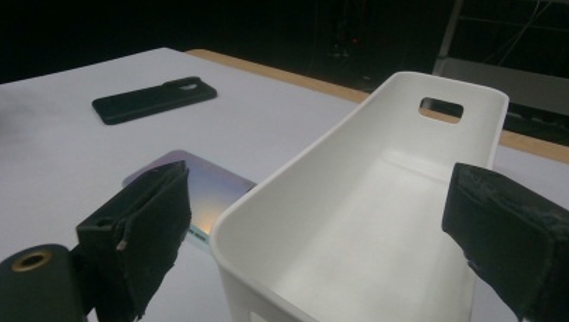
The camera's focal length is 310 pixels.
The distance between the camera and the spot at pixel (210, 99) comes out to 46.6 centimetres.
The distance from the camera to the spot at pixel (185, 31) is 150.0 centimetres.
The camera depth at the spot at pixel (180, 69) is 57.3 centimetres.
